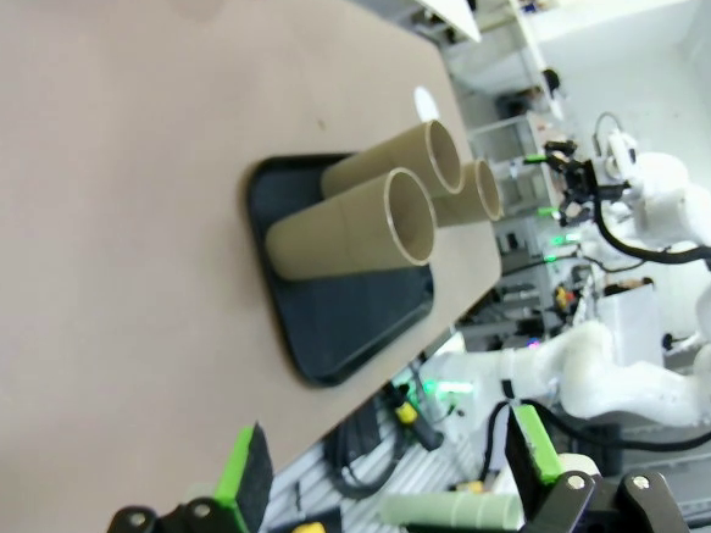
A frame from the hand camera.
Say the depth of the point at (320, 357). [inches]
19

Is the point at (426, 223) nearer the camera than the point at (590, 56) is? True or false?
true

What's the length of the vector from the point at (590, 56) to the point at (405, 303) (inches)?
164

